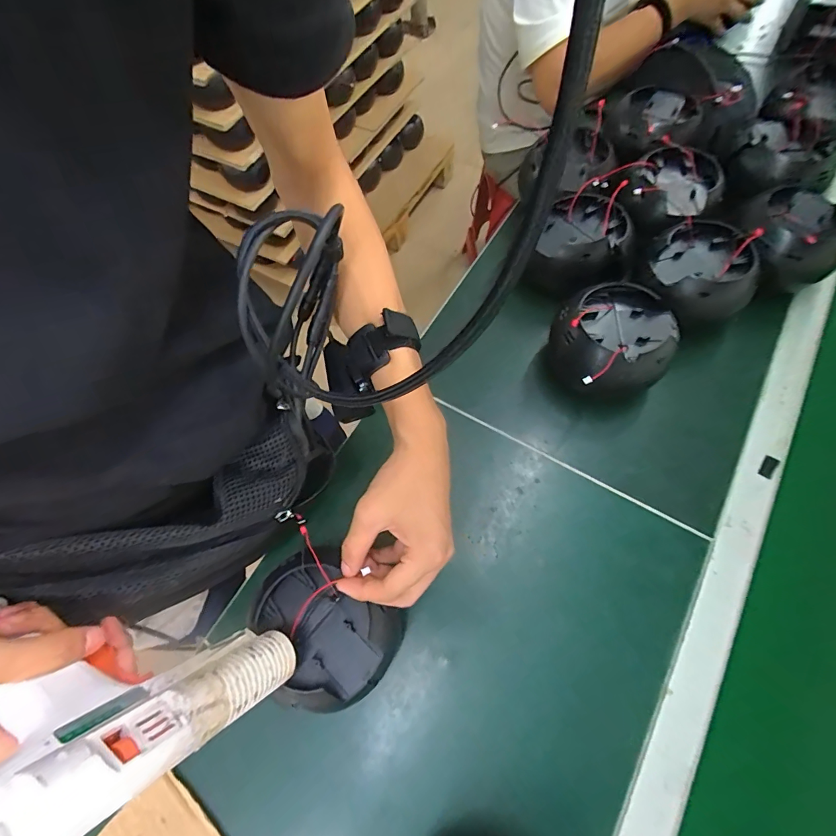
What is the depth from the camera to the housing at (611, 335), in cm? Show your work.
Edges: (546, 342), (679, 342)
True size across the view ≈ 15.2 cm
Apparent size = 679 − 546 = 133 px
Focal length ≈ 430 px
Distance from the camera = focal length × true size / apparent size = 430 × 15.2 / 133 = 49.1 cm
